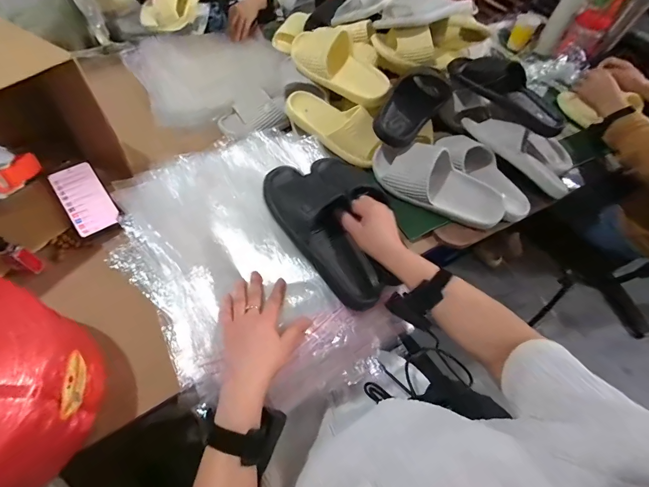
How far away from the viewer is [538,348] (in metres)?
0.371

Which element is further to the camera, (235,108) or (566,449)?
(235,108)

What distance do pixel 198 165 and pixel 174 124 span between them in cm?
27.5

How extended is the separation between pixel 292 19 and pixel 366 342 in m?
0.957

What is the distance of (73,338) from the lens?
0.431 m

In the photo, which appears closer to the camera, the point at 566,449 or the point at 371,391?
the point at 566,449

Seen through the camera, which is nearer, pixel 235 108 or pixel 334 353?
pixel 334 353

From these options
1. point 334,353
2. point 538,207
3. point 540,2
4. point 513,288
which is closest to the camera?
point 334,353

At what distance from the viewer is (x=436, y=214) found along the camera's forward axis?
627 millimetres

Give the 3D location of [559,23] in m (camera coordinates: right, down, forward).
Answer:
(0.808, -0.754, 1.090)

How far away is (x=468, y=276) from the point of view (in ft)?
5.402

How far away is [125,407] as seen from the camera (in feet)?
1.421

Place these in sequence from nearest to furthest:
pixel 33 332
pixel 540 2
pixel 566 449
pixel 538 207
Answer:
pixel 566 449 < pixel 33 332 < pixel 538 207 < pixel 540 2

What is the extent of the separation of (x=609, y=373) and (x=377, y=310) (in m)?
1.675

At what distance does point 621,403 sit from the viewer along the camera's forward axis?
0.916ft

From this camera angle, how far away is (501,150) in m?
0.697

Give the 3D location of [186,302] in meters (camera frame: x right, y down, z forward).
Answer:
(-0.205, 0.088, 0.473)

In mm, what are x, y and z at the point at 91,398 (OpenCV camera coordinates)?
(-314, 209, 428)

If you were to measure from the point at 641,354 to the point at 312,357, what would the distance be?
1747 millimetres

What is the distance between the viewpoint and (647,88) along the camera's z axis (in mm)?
875

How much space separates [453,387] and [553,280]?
122.3 centimetres

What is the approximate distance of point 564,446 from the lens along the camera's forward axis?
27.3 centimetres

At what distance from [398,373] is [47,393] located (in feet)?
1.621
